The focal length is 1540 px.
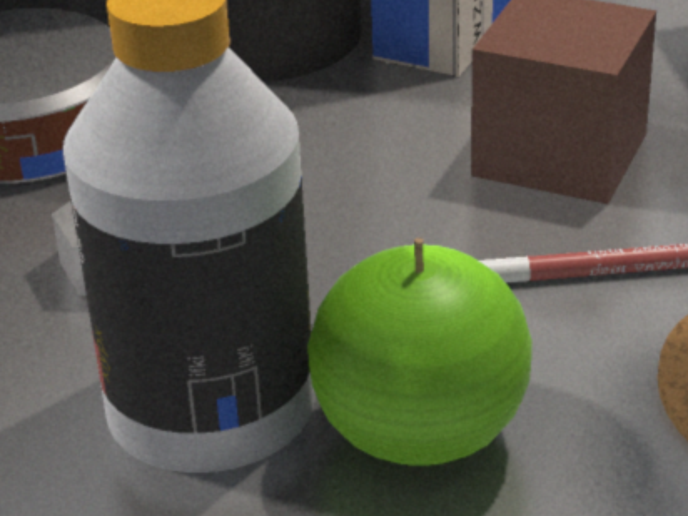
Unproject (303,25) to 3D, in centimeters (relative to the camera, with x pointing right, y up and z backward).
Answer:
(-1.7, 9.4, -62.8)

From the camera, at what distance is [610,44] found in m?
0.541

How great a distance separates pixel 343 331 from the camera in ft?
1.378

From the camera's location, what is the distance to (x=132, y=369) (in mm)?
432

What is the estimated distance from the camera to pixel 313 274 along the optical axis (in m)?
0.525

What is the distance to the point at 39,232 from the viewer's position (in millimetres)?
552

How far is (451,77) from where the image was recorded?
2.082ft

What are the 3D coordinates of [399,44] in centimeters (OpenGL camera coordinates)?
(2.3, 8.9, -63.8)

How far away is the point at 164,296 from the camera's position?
412 millimetres

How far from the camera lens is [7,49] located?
1.942 ft

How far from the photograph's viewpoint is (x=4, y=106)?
55.8 cm
